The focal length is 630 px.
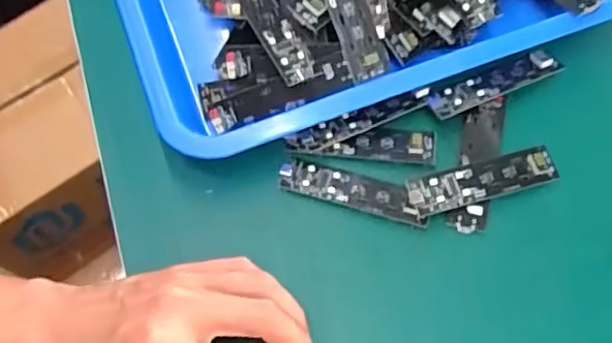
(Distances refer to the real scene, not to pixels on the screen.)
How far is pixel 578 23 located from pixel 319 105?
0.541ft

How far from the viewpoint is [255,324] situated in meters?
0.311

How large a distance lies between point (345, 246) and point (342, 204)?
0.025 metres

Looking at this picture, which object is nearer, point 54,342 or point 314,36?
point 54,342

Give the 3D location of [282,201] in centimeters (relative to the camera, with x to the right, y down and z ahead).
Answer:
(-1.4, 1.9, 38.2)

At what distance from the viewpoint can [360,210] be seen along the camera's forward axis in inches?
14.71

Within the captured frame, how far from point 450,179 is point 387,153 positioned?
0.135ft

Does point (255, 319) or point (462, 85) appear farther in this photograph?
point (462, 85)

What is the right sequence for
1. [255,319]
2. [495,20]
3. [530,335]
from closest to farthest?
1. [255,319]
2. [530,335]
3. [495,20]

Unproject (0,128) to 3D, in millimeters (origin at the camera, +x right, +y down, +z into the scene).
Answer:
(-316, -44, 651)

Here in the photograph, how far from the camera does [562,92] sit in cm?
39.4

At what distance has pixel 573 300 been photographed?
0.356m

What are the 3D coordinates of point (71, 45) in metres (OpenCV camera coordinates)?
(-0.249, -0.134, 0.670)

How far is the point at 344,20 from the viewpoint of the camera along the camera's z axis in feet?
1.235

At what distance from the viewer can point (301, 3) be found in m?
0.371

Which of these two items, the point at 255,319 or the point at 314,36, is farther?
the point at 314,36

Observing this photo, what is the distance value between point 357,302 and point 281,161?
9.6cm

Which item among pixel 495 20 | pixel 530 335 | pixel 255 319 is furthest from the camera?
pixel 495 20

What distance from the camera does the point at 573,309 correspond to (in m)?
0.353

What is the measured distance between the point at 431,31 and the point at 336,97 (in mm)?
78

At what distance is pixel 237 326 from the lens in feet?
1.010

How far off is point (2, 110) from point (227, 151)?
0.396 meters

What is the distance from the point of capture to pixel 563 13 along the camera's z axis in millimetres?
384
